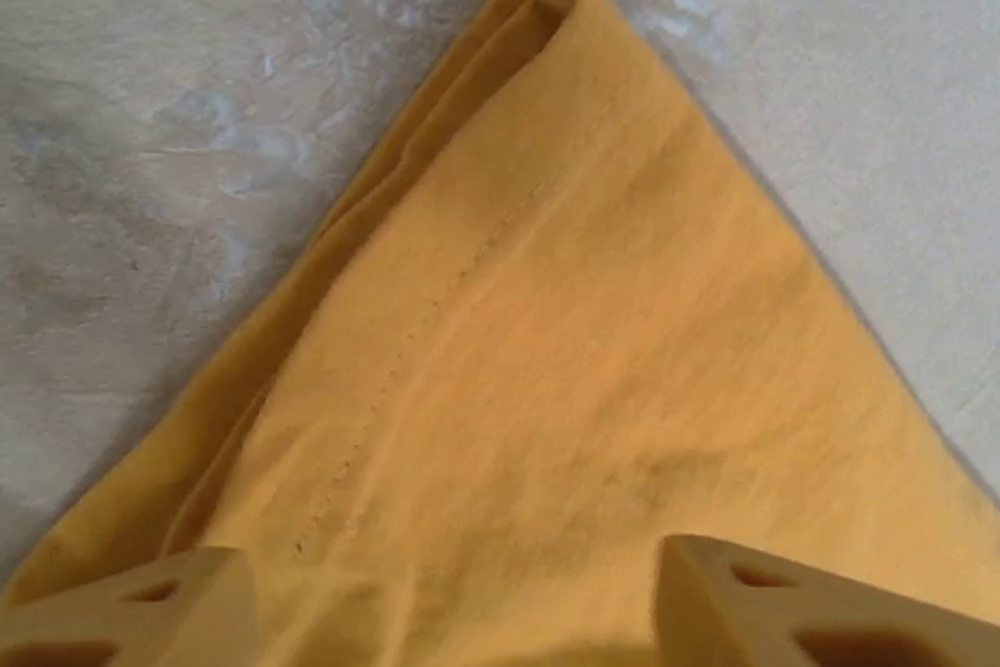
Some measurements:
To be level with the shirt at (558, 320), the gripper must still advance 5.0cm.
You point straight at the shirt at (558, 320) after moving 1.8cm right and 0.5cm up.
